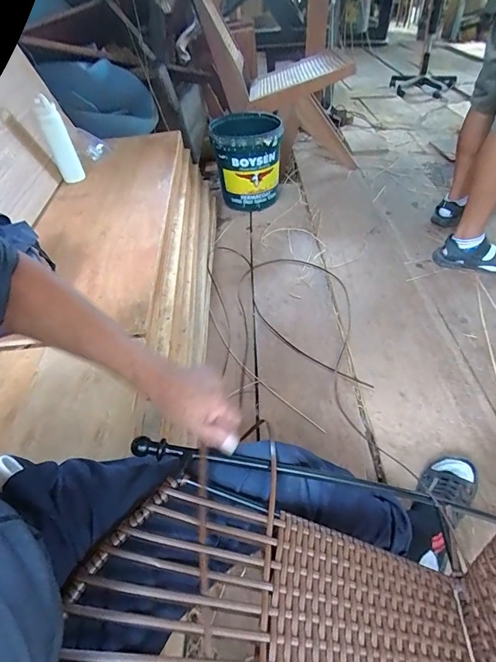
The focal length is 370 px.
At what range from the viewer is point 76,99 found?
138.6 cm

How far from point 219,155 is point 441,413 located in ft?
4.11

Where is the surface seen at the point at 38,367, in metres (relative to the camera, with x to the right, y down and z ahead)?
(-0.376, 0.066, 0.690)

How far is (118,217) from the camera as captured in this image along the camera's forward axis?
1061 mm

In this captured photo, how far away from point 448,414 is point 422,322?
0.32 meters

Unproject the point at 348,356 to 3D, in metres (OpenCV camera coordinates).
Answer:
(0.287, 0.072, 1.045)

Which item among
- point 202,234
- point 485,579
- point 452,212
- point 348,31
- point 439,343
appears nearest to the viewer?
point 485,579

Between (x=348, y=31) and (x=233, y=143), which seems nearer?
(x=233, y=143)

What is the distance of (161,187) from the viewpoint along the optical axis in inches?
45.98

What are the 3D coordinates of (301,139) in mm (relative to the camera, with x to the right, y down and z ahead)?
(314, -1102, 2149)

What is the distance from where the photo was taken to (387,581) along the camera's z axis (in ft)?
1.34

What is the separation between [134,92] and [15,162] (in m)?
0.64

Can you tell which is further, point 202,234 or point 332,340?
point 202,234

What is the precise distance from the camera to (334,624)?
14.53 inches

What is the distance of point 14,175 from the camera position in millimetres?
1052

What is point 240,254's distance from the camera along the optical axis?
1.44m

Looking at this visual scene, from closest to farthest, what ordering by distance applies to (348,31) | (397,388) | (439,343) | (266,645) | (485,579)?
1. (266,645)
2. (485,579)
3. (397,388)
4. (439,343)
5. (348,31)

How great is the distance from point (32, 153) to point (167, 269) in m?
0.59

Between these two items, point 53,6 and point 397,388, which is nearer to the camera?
point 397,388

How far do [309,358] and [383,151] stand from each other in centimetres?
156.4

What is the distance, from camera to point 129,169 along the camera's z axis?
4.213 ft

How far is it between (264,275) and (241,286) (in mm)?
92

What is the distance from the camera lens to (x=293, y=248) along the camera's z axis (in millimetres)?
1533
